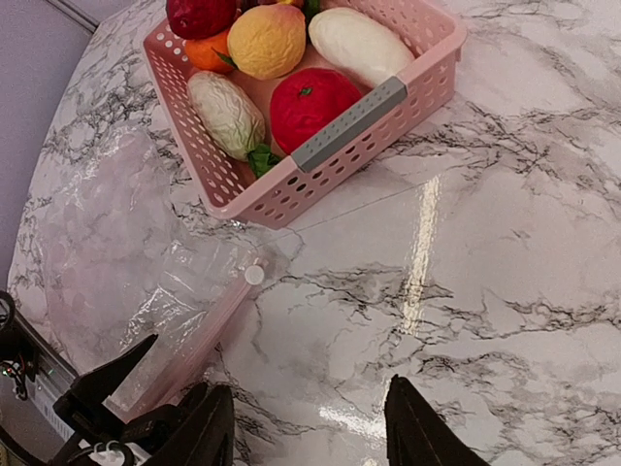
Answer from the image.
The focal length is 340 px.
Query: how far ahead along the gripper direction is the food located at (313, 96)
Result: 173 mm
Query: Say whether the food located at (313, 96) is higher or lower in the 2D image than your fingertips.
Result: higher
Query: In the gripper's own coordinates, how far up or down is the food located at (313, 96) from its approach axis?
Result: 75 mm up
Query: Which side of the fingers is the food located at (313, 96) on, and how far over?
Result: 8 mm right
